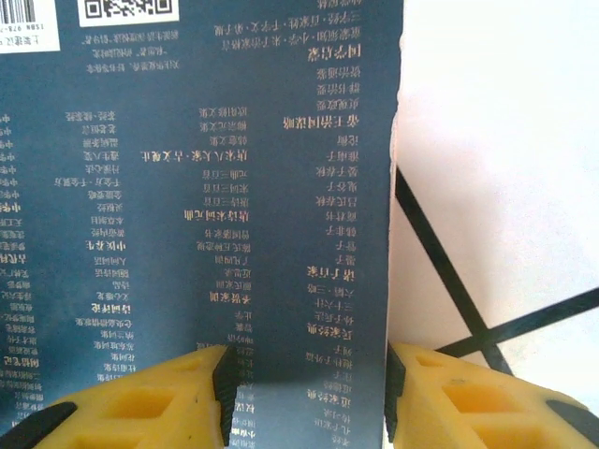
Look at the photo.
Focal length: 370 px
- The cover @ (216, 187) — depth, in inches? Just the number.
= 3
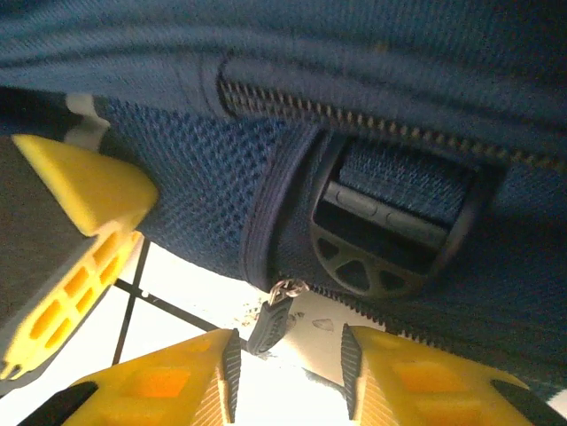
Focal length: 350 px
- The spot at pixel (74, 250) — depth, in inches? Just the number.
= 3
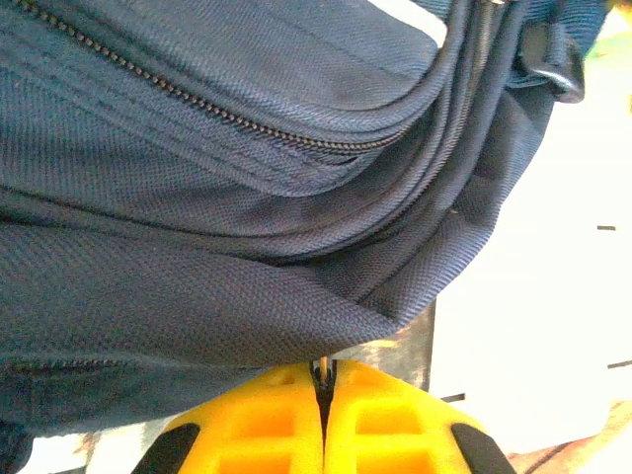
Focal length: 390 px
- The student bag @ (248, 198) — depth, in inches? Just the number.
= 5
